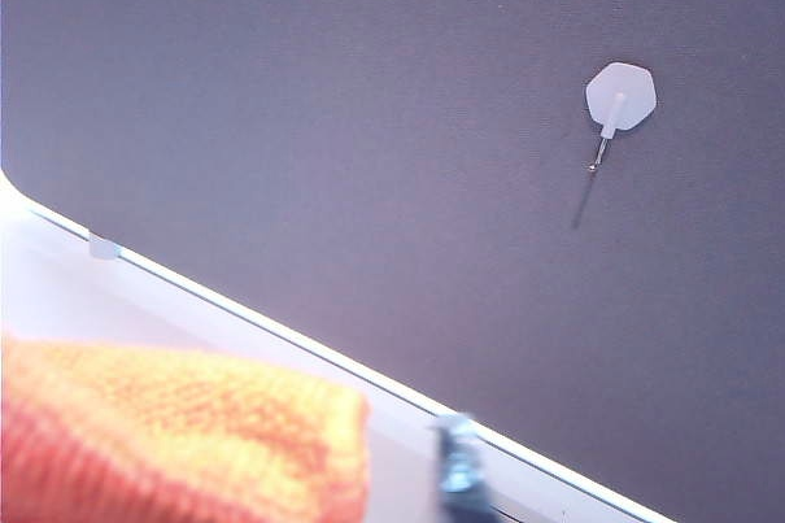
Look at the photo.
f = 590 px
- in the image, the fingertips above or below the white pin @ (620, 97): Below
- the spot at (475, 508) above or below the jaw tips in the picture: Below
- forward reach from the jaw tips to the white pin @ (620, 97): 20.0 centimeters
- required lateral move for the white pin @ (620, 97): Right
